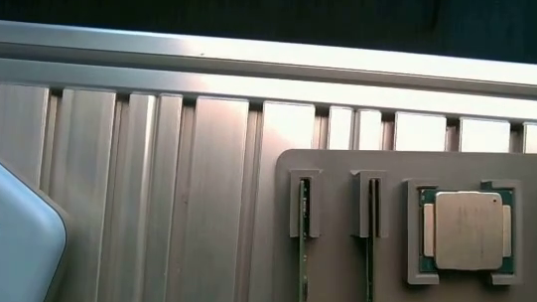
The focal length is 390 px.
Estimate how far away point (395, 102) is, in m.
0.237
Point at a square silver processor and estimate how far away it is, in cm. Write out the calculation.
Pixel: (468, 217)
Edge pixels: (468, 192), (468, 269)
Apparent size = 269 - 192 = 77 px
Physical size ≈ 4.2 cm
Distance = focal length × physical size / apparent size = 390 × 4.2 / 77 = 21.3 cm
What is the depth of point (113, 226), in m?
0.230
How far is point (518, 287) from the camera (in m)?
0.227
